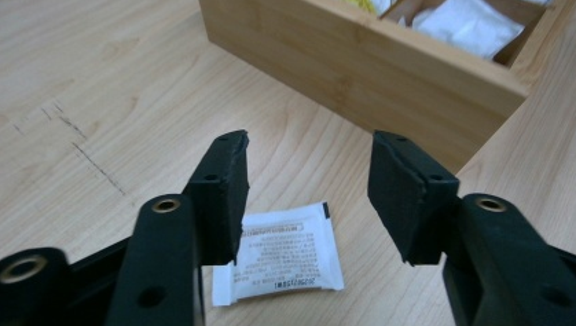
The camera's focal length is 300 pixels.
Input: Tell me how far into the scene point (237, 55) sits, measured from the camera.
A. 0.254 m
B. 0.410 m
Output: A.
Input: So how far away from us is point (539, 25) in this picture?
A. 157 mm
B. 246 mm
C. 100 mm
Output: A.
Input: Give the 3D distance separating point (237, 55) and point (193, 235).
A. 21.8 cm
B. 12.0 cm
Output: A.
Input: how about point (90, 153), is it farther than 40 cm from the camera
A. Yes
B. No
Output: B.
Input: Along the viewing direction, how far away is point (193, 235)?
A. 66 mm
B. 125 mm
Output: A.
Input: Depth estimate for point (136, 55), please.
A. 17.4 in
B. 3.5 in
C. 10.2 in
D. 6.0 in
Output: C.
